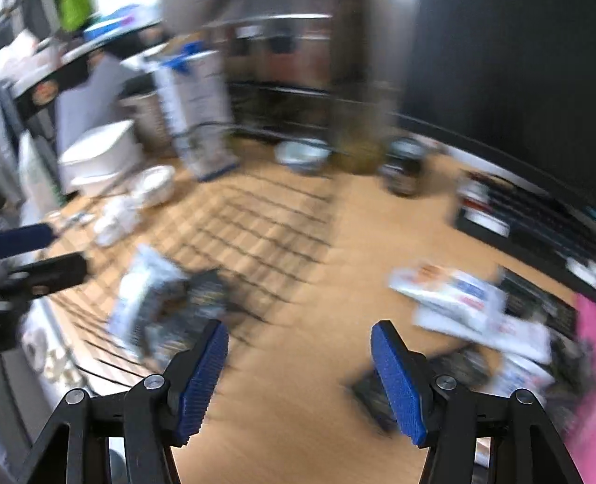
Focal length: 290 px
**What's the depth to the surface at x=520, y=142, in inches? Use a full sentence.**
From the lens, the surface at x=520, y=142 is about 8.0 inches away.

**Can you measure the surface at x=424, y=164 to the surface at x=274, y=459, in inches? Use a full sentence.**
The surface at x=274, y=459 lies at a distance from the surface at x=424, y=164 of about 14.7 inches.

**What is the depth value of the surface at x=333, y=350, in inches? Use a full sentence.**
In camera coordinates, the surface at x=333, y=350 has a depth of 10.0 inches.

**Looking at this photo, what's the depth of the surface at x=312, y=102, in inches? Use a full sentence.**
Looking through the camera, the surface at x=312, y=102 is about 15.0 inches away.

